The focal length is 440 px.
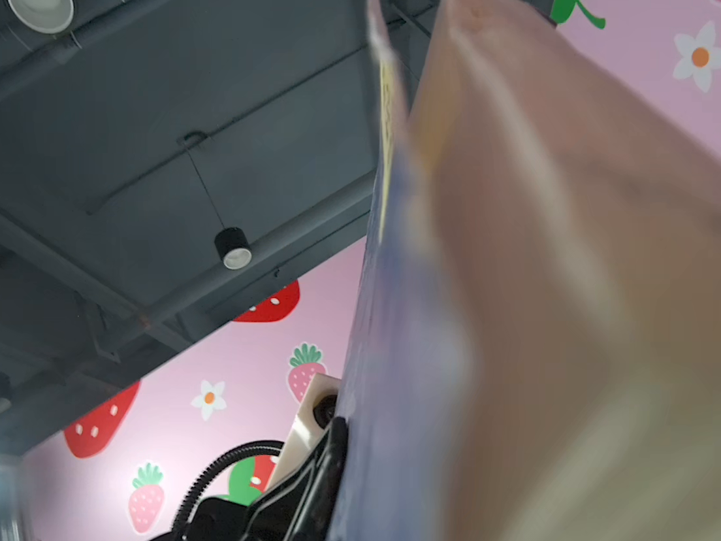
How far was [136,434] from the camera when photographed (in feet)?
2.38

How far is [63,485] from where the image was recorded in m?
0.71

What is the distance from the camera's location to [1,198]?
2144 millimetres

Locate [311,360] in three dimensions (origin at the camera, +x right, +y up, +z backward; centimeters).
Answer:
(-8.3, -14.3, -72.7)

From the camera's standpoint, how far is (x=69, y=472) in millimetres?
716

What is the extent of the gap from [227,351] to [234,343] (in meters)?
0.02

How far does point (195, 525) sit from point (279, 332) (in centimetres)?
61.3

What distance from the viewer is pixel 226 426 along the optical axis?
2.296ft

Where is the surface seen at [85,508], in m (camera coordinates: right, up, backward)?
(-0.451, -0.365, -0.683)

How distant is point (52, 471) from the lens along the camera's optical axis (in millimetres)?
722

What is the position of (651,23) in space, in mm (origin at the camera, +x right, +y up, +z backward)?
(328, 258, -525)

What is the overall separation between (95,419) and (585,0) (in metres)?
0.96

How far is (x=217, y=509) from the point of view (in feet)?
0.53

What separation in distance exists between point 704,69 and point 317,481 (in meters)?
0.59

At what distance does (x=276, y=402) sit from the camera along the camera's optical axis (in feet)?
2.31

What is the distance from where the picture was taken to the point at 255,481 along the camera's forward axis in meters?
0.65
